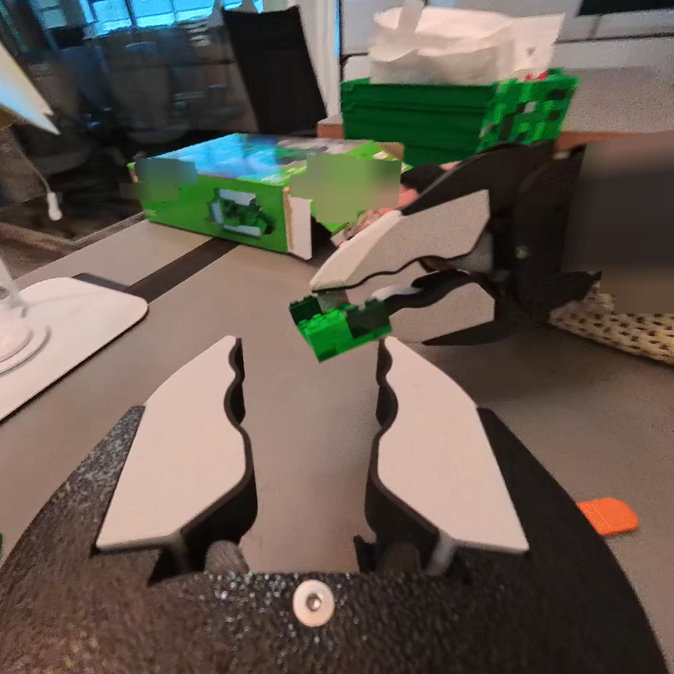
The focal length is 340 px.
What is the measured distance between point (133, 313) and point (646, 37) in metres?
4.220

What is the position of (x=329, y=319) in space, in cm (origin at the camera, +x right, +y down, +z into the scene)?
(-0.4, -0.6, 13.6)

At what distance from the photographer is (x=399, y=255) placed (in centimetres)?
17.4

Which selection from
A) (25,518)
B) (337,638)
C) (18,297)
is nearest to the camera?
(337,638)

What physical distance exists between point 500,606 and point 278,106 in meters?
1.522

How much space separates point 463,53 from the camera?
0.470m

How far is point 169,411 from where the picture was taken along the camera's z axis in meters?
0.085

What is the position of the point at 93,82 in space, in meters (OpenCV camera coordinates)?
(-2.179, -2.239, 3.083)

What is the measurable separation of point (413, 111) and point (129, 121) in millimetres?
3545

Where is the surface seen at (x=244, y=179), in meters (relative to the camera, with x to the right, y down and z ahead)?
(-0.105, -0.172, 0.389)

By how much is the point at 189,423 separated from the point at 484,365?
23.5 cm

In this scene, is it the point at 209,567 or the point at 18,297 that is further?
the point at 18,297

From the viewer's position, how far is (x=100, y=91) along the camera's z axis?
308.1 centimetres

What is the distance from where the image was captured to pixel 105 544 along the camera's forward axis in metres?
0.054

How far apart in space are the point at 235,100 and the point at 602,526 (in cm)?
407.1

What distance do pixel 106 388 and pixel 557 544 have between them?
0.286m

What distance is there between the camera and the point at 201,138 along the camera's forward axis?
3.266 metres

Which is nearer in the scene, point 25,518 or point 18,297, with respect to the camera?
point 25,518

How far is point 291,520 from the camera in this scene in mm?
174

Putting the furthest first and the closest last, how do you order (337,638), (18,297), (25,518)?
(18,297)
(25,518)
(337,638)

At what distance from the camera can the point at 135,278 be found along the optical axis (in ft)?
1.243

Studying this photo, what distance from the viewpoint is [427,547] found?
0.064 meters

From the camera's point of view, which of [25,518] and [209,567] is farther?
[25,518]
